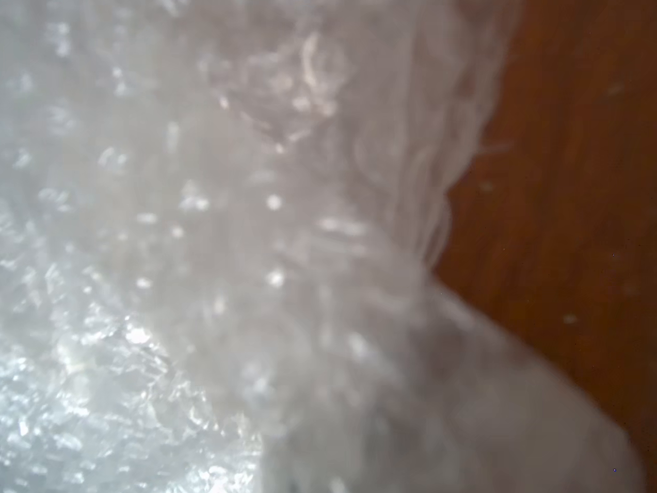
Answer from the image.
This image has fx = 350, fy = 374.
Along the viewing direction, how far away is the spot at (170, 471)? Reply in plain English. -> The estimated depth of the spot at (170, 471) from the camera is 0.124 m.
How far is the spot at (188, 441) from me, looking through this camera? Reply in plain English. -> The depth at the spot at (188, 441) is 0.118 m.
Say the depth of the spot at (60, 464). Reply in plain English. -> The spot at (60, 464) has a depth from the camera of 0.131 m.
What depth would a depth sensor at the camera report for the spot at (124, 400)? Reply in plain English. -> The depth of the spot at (124, 400) is 0.113 m.
how far is the spot at (188, 441) from the spot at (60, 464) in real life
Reply in plain English. -> Between the spot at (60, 464) and the spot at (188, 441), the distance is 0.061 m.
